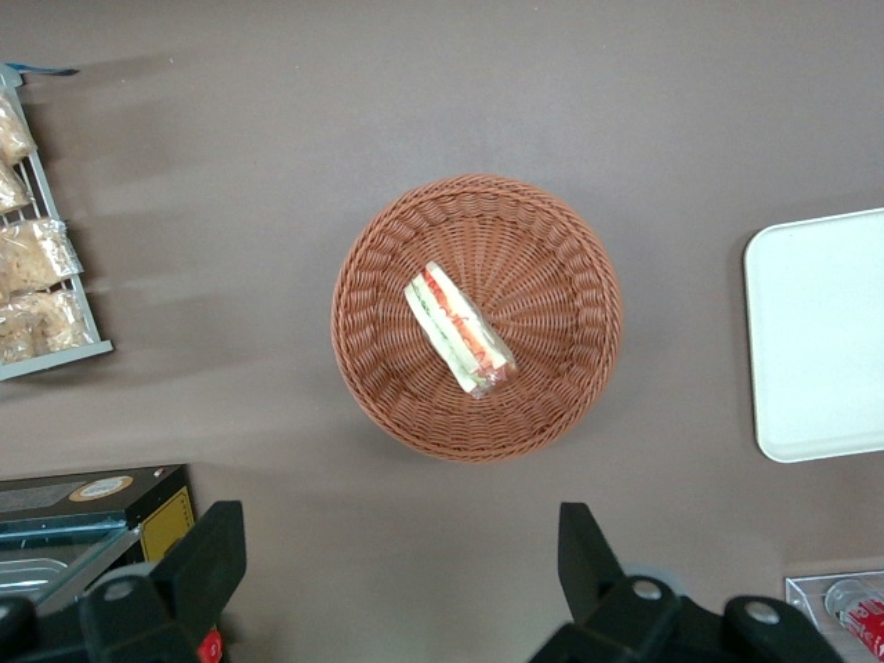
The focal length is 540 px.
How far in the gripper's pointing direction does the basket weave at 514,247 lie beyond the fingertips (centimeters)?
approx. 42.8 cm
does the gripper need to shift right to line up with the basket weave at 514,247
yep
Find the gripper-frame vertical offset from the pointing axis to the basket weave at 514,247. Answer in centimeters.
8.0 cm up
